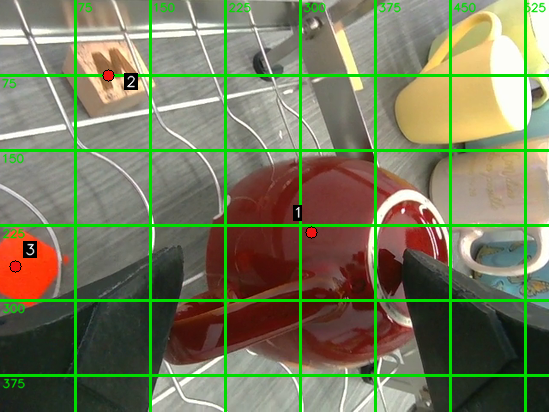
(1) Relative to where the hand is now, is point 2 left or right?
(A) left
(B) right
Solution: (A)
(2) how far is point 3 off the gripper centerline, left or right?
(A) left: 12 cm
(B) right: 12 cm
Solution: (A)
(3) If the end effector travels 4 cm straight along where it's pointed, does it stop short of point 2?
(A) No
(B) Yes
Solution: (B)
